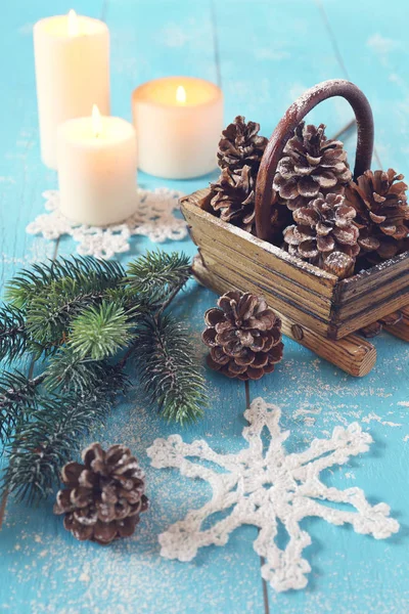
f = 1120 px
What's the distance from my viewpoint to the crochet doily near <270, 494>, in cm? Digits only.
57.3

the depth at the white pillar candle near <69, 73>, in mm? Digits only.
830

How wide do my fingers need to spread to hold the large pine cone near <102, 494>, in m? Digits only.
0.042

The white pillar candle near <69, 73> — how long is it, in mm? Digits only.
115

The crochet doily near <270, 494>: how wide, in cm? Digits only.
12.3

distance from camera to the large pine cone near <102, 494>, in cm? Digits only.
53.1

